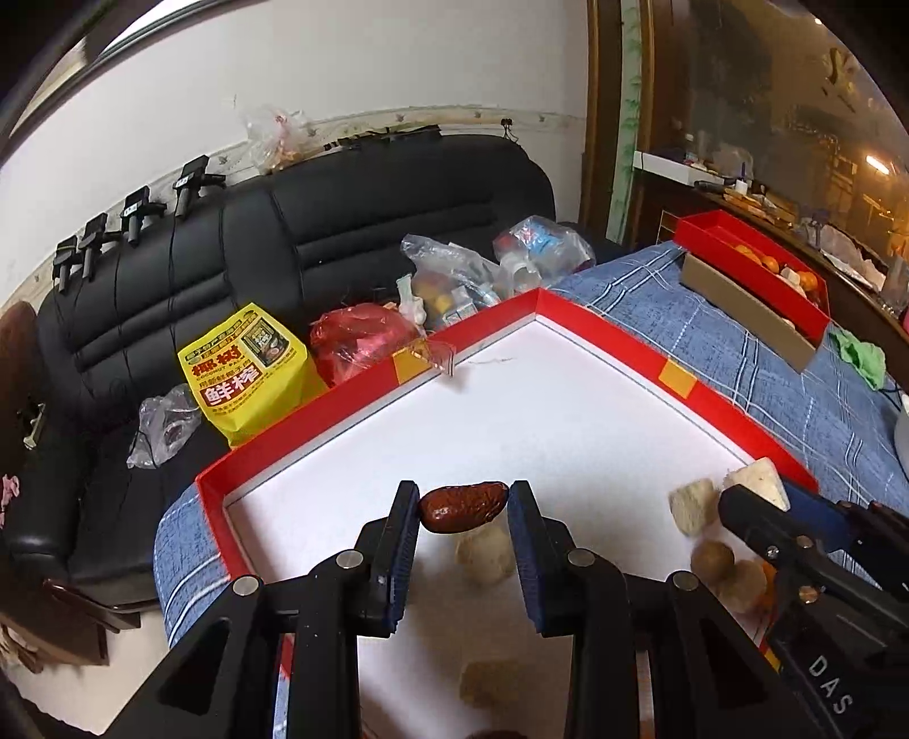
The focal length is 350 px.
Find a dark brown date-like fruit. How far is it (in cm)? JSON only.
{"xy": [455, 509], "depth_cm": 11.1}
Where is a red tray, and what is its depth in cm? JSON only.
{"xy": [711, 237], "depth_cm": 30.3}
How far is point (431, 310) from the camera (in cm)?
76.0
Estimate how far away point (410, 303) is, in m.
0.760
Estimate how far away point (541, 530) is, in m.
0.090
